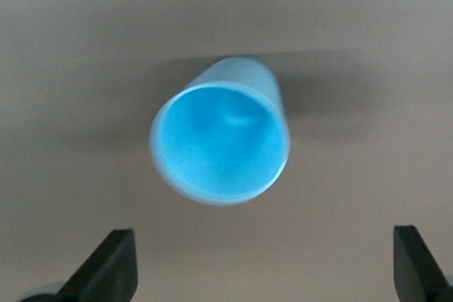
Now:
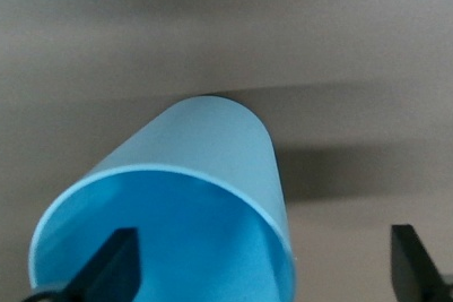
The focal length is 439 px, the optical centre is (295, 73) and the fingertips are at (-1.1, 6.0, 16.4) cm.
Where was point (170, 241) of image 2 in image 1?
[220, 137]
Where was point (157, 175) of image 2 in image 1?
[219, 92]
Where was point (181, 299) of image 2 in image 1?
[226, 166]
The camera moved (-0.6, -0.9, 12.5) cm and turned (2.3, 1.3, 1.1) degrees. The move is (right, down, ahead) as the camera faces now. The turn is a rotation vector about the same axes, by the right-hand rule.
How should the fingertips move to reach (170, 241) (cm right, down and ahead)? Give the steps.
In image 1: (220, 137)
Lens distortion: small
Corrected for the turn = (220, 137) rotated by (-2.3, -1.3, -1.1) degrees = (211, 157)
Disparity in y = 157 - 241 = -84 px
Pixels from centre = 157 - 73 = 84 px
Depth = (focal length * move down - pixels from centre * move ahead) / disparity = (439 * (-0.9) - 84 * 12.5) / (-84) = (-395.1 - 1050) / (-84) = -1445.1 / (-84) = 17.2 cm
Right of the camera = (x - centre x) * depth / focal length = (170 - 295) * 17.2 / 439 = -4.9 cm
Down from the camera = (y - centre y) * depth / focal length = (241 - 73) * 17.2 / 439 = 6.6 cm
From the fingertips = (right, down, depth) - fingertips = (-4.9, 6.6, 17.2) - (-1.1, 6.0, 16.4) = (-3.8, 0.6, 0.8) cm
Between the fingers? maybe
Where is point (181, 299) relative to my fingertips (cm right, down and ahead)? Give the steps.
In image 1: (226, 166)
Lens distortion: small
Corrected for the turn = (226, 166) rotated by (-2.3, -1.3, -1.1) degrees = (217, 186)
Disparity in y = 186 - 299 = -113 px
Pixels from centre = 186 - 73 = 113 px
Depth = (focal length * move down - pixels from centre * move ahead) / disparity = (439 * (-0.9) - 113 * 12.5) / (-113) = (-395.1 - 1412.5) / (-113) = -1807.6 / (-113) = 16.0 cm
Right of the camera = (x - centre x) * depth / focal length = (181 - 295) * 16.0 / 439 = -4.2 cm
Down from the camera = (y - centre y) * depth / focal length = (299 - 73) * 16.0 / 439 = 8.2 cm
From the fingertips = (right, down, depth) - fingertips = (-4.2, 8.2, 16.0) - (-1.1, 6.0, 16.4) = (-3.1, 2.2, -0.4) cm
Between the fingers? no
